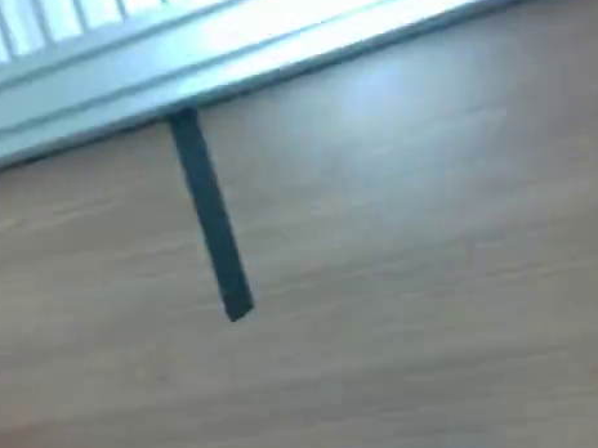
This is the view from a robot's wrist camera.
which farther the surface at (434,48) vs the surface at (134,428) ... the surface at (134,428)
farther from viewpoint the surface at (111,146) vs the surface at (504,79) ... the surface at (111,146)
est. distance the surface at (504,79) to the surface at (59,85) ... 29 cm
depth at the surface at (59,85) ... 52 cm
measured depth of the surface at (311,392) ... 58 cm
